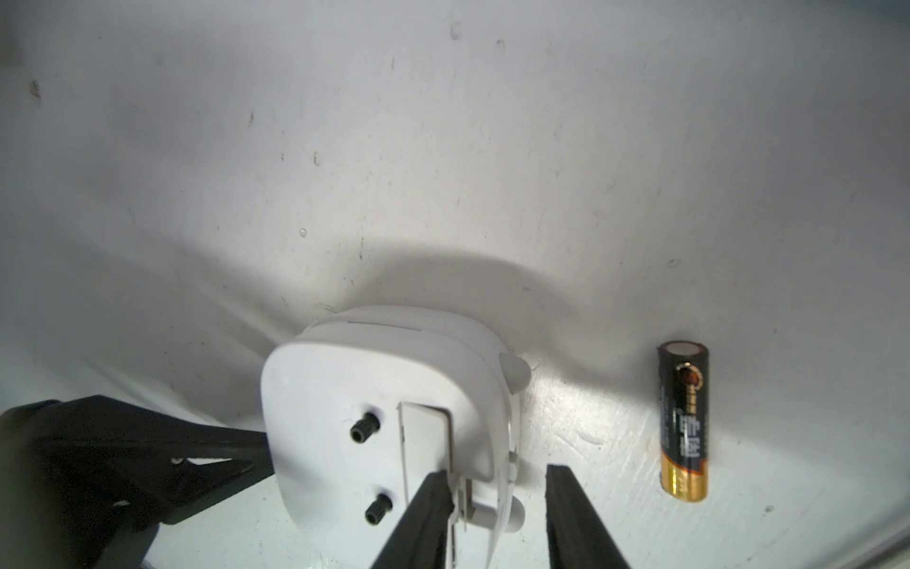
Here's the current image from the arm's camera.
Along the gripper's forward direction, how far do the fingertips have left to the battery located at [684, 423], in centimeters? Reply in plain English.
About 1.3cm along the axis.
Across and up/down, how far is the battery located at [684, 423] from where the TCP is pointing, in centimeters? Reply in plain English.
6.5cm to the right and 0.8cm up.
